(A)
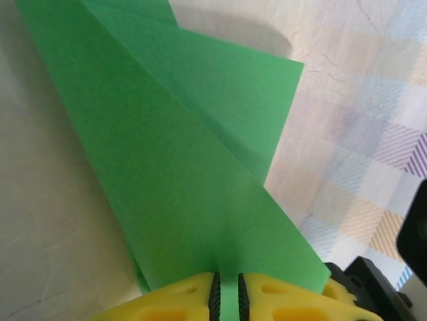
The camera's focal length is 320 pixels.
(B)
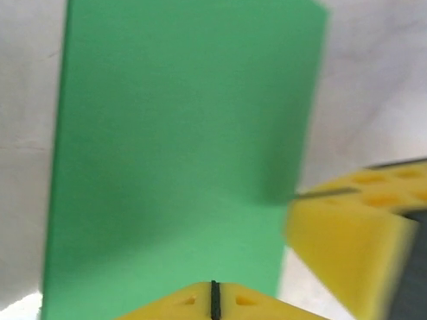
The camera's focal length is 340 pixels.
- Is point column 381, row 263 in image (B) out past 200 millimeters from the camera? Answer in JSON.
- {"estimate": false}
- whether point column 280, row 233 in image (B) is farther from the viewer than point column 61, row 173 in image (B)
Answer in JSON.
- {"estimate": true}
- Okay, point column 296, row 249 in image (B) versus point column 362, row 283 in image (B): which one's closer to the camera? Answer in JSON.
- {"estimate": "point column 362, row 283 in image (B)"}
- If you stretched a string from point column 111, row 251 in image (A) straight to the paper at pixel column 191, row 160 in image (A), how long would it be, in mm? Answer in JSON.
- {"estimate_mm": 29}
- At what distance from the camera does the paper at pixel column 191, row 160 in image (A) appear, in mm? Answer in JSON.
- {"estimate_mm": 76}
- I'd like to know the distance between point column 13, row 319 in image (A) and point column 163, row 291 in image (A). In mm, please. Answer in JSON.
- {"estimate_mm": 31}
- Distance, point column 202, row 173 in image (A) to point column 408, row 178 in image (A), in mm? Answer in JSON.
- {"estimate_mm": 671}
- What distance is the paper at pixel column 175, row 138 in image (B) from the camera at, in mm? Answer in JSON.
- {"estimate_mm": 114}
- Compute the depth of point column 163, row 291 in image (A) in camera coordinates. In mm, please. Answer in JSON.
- {"estimate_mm": 75}
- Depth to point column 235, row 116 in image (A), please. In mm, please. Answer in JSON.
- {"estimate_mm": 86}
